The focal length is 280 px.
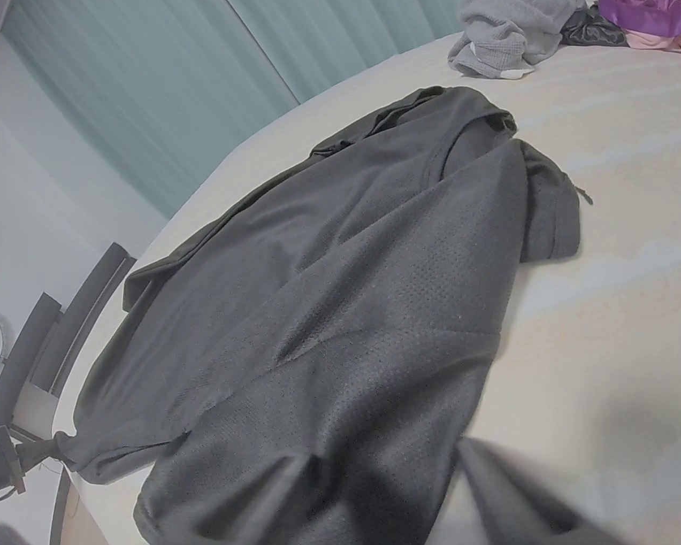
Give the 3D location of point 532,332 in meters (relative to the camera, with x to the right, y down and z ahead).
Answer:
(0.068, 0.020, 0.083)

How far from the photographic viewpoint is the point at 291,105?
4.855 ft

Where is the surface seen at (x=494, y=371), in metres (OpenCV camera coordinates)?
(0.062, 0.040, 0.097)

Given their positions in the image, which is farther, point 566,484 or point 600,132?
point 600,132

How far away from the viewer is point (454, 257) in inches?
4.86

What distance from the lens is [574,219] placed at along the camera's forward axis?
0.313 ft

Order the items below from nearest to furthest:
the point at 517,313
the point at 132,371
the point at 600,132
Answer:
the point at 517,313 < the point at 600,132 < the point at 132,371

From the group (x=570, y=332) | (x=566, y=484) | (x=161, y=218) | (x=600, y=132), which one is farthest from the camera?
(x=161, y=218)

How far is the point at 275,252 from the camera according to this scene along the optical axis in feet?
0.733

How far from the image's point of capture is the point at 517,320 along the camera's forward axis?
93mm

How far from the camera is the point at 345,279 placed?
12.6 centimetres

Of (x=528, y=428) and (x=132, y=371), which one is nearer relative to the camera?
(x=528, y=428)

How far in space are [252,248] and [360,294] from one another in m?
0.163

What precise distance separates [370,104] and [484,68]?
205mm

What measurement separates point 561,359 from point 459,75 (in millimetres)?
418

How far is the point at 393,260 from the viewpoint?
0.490 feet

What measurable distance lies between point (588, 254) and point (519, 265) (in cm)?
3.1

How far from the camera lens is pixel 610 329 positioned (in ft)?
0.216

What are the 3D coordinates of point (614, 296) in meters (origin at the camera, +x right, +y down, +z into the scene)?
(0.099, 0.006, 0.071)

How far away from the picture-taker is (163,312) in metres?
0.309

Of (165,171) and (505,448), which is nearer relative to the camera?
(505,448)

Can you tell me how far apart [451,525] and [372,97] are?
581 mm

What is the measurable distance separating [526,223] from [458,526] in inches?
4.88
